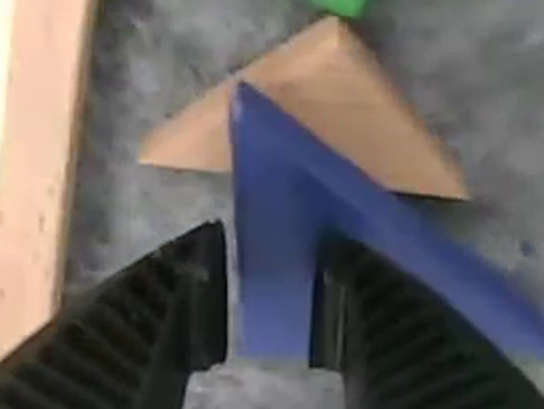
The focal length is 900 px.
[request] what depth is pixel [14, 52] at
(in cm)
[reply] 11.6cm.
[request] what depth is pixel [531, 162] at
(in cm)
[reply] 13.3cm.
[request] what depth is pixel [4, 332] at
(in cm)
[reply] 13.6cm.
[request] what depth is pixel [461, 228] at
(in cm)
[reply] 13.8cm.
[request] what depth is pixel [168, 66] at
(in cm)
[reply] 12.7cm.
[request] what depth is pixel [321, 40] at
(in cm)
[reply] 11.6cm.
